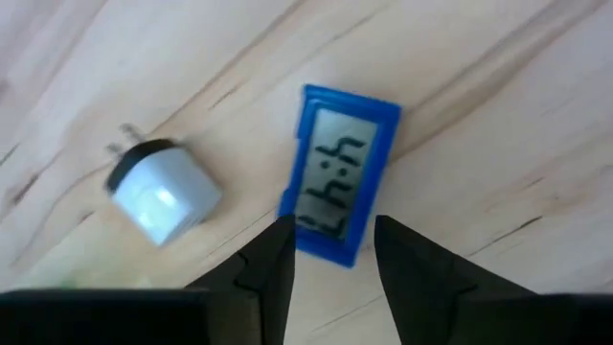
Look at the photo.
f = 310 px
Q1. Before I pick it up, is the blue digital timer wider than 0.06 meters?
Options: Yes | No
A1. No

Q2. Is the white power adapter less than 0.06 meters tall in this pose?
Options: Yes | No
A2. Yes

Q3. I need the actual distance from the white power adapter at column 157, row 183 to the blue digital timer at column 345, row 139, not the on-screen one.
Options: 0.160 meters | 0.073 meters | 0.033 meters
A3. 0.073 meters

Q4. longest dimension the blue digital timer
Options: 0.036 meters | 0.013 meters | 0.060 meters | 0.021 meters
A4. 0.060 meters

